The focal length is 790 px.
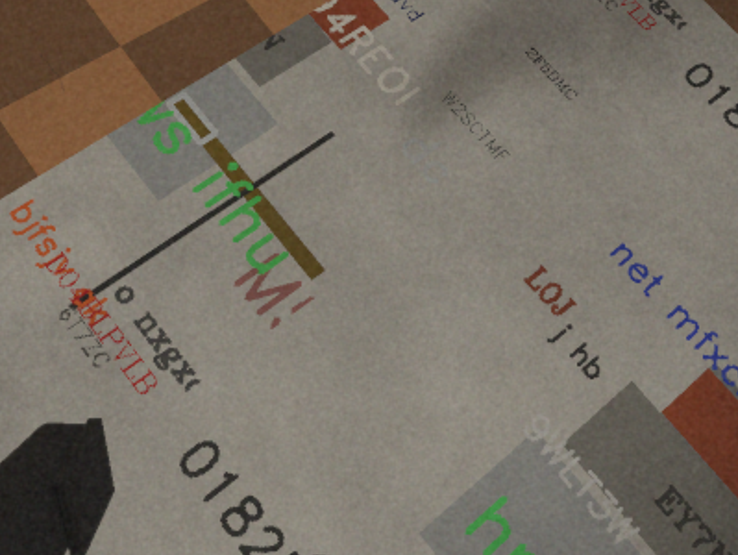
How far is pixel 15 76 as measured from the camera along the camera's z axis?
216mm

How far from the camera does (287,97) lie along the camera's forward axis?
223 mm

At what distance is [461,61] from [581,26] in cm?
4.1

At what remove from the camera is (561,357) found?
0.206m

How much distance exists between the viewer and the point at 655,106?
23.4cm

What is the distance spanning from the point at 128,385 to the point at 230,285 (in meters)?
0.035

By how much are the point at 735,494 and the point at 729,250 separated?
0.220 ft

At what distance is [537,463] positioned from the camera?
0.197 metres

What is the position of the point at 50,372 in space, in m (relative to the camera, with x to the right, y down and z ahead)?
(-0.077, 0.023, 0.192)

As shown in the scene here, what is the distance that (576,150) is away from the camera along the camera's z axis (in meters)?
0.227

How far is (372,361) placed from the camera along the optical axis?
0.201 meters

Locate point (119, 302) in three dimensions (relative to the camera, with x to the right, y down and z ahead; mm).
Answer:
(-63, 6, 199)

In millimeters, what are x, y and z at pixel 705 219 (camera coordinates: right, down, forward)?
(96, -17, 224)

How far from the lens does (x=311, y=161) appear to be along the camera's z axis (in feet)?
0.712

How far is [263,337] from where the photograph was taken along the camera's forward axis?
0.200 m
